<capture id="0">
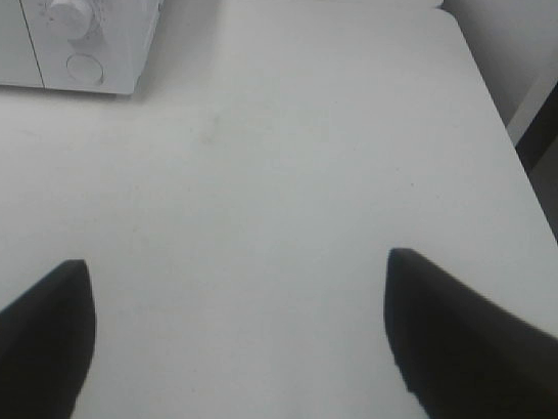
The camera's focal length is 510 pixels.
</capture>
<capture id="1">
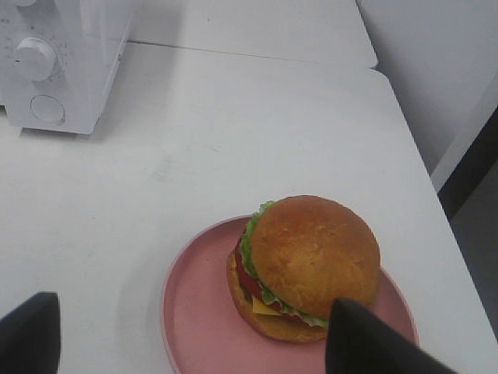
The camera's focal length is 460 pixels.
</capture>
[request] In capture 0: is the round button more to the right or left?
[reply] left
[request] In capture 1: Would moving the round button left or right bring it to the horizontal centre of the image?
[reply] right
